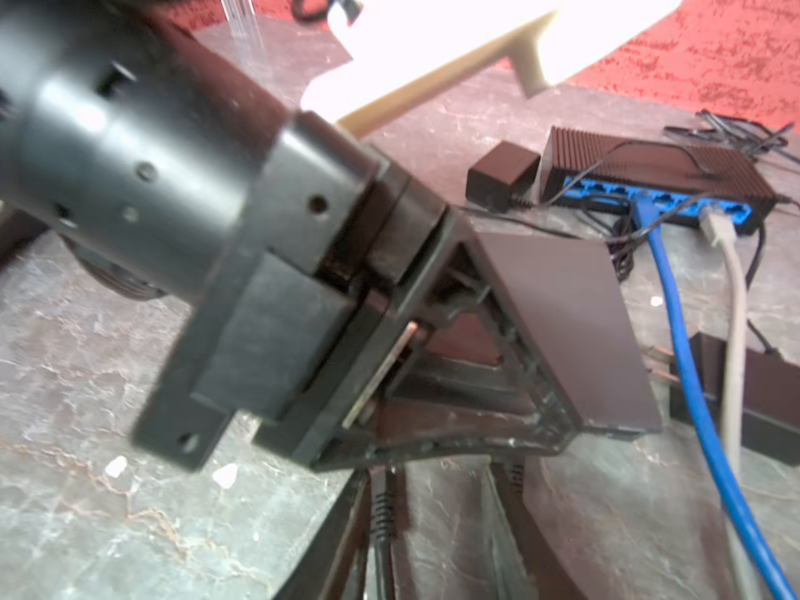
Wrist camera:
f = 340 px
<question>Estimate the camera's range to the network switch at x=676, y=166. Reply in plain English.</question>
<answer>Maybe 23.7 cm.</answer>
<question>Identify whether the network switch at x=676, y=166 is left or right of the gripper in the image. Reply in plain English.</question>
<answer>That's right.</answer>
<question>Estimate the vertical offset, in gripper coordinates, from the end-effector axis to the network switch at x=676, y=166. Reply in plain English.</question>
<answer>Move 5.3 cm up.</answer>
